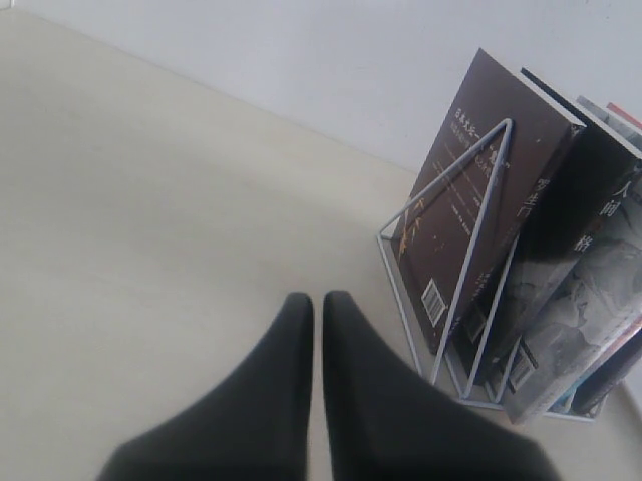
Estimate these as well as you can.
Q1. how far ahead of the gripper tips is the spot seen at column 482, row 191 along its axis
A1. 10.2 in

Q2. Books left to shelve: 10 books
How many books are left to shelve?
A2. There are 10 books left to shelve.

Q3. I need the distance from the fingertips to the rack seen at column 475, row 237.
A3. 10.9 in

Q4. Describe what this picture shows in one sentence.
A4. A wire rack holding several dark books stands on the right of a plain, pale surface, with the dark gripper fingers showing at the bottom.

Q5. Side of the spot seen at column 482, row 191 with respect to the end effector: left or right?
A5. Right

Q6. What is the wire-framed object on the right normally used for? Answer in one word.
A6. Storage

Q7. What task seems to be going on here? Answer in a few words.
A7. Possibly handling books

